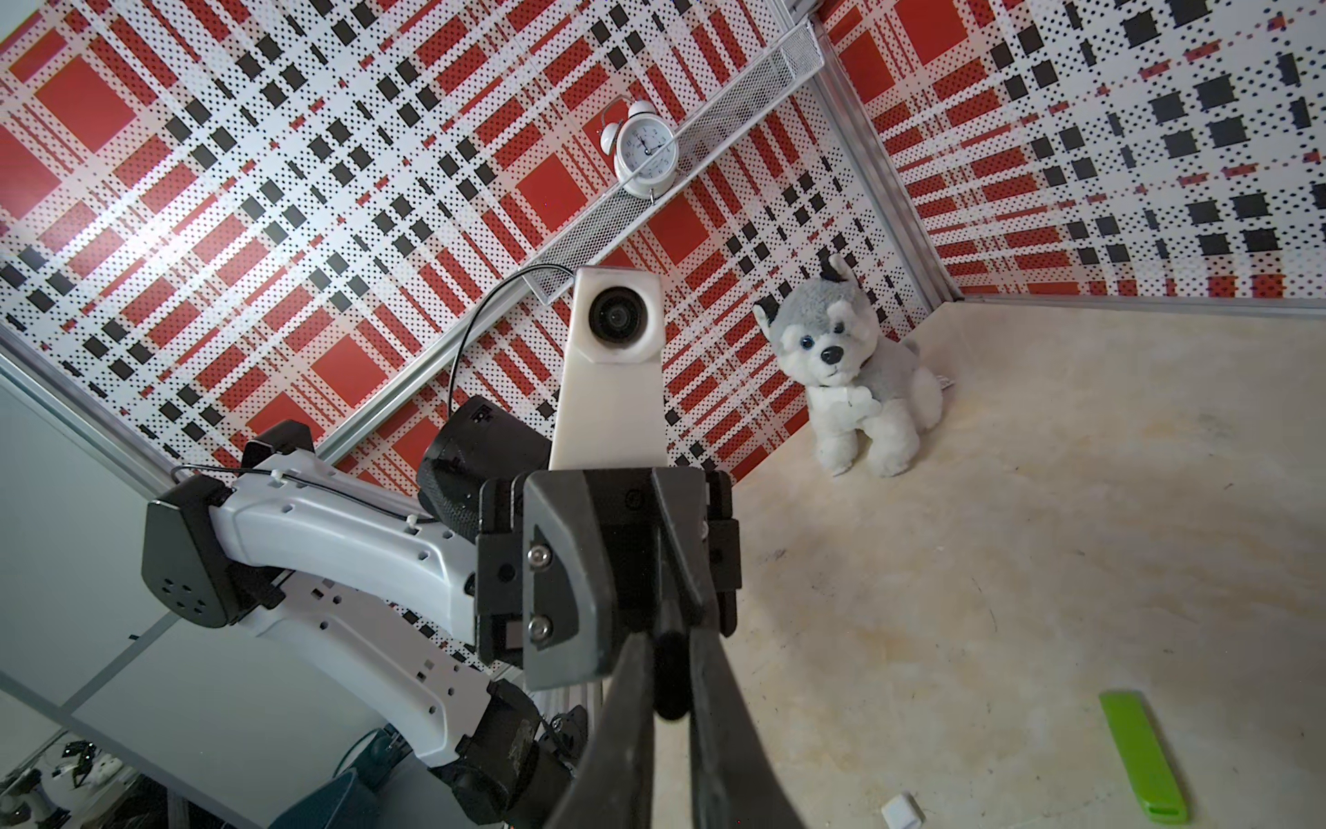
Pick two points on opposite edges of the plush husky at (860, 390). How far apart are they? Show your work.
Actual span ~ 22.0 cm
Opposite edges: (795, 288), (908, 466)
Span in pixels = sqrt((908 - 795)**2 + (466 - 288)**2) = 211 px
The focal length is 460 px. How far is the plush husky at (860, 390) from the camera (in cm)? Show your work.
Depth = focal length * actual span / span in pixels = 460 * 22.0 / 211 = 48.0 cm
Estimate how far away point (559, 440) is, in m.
0.182
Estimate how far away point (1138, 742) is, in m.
0.250
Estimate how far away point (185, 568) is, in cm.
30.4
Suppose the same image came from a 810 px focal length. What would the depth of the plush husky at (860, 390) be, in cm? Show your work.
Depth = focal length * actual span / span in pixels = 810 * 22.0 / 211 = 84.5 cm
